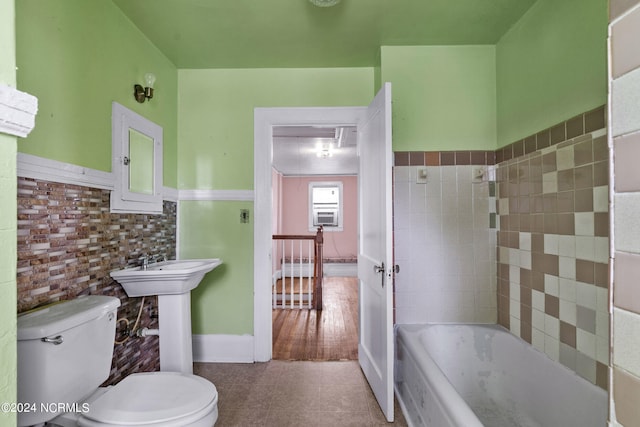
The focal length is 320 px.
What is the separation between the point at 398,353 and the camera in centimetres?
208

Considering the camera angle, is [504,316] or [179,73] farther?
[179,73]

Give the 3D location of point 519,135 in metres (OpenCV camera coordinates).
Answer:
(1.20, -0.47, 1.95)

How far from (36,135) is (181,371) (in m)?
1.44

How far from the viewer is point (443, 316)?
219 cm

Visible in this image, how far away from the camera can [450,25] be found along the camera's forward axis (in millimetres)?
2010

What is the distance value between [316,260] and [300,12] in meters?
2.94

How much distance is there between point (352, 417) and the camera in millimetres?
1843

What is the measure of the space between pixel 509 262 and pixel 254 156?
1943 mm

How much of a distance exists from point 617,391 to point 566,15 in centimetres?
187

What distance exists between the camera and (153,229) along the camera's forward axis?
2203 mm

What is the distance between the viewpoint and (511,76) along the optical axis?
205 centimetres

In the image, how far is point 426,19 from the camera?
1955 millimetres

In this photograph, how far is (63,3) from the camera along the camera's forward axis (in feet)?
4.73

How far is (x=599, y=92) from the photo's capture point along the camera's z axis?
1375 mm

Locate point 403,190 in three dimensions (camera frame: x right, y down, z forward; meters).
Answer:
(0.57, -0.16, 2.21)

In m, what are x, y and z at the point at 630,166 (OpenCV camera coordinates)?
(0.37, -0.06, 0.38)

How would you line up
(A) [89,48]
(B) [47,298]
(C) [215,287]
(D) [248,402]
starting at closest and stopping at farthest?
(B) [47,298] < (A) [89,48] < (D) [248,402] < (C) [215,287]

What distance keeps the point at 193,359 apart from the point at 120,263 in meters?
1.12

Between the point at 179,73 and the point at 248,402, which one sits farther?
the point at 179,73

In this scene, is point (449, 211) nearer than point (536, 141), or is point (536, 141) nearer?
point (536, 141)

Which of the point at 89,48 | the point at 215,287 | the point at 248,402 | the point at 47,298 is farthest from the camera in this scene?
the point at 215,287

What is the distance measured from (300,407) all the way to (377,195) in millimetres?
1360
